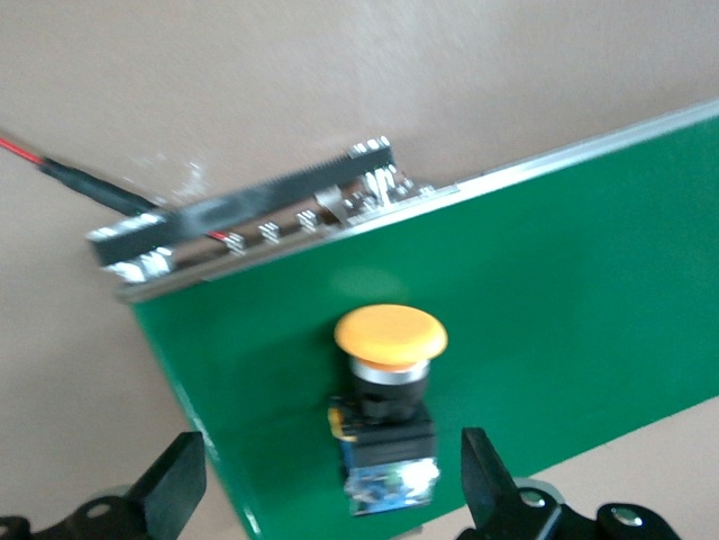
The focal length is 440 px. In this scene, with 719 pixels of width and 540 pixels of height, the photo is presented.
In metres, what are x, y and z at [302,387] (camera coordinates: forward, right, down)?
(0.179, -0.025, 0.046)

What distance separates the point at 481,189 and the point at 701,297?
5.24 inches

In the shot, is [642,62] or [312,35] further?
[642,62]

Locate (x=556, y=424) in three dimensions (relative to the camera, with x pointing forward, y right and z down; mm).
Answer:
(213, 95, 74)

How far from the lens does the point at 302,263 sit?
0.17 m

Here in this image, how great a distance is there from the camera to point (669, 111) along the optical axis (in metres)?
0.26

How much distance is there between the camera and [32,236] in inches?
7.97

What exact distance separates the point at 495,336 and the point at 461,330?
1.8 cm

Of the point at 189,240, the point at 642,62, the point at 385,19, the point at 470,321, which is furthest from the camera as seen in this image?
the point at 642,62

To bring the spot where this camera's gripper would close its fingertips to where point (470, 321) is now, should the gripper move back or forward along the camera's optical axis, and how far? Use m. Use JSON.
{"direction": "forward", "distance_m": 0.023}

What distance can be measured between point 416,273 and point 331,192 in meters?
0.05

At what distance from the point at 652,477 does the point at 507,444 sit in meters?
0.23

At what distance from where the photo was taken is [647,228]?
7.68 inches

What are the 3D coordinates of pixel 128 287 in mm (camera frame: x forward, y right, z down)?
(158, -86, 5)

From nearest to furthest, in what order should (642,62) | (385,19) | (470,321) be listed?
(470,321) → (385,19) → (642,62)

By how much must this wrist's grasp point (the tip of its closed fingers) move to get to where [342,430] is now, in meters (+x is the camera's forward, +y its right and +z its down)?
(0.008, 0.002, -0.001)

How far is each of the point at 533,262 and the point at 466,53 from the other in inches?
4.60

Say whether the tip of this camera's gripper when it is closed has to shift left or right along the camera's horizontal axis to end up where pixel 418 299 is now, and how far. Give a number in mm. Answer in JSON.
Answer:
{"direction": "right", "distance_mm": 33}

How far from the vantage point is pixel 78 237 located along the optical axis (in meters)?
0.21

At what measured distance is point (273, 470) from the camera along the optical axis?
0.19m

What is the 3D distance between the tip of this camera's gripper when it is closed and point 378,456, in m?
0.02

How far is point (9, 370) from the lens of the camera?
0.22 meters

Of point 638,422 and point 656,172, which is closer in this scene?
point 656,172

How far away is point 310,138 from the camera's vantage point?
0.716ft

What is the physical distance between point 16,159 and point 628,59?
31.8cm

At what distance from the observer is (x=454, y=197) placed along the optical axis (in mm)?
172
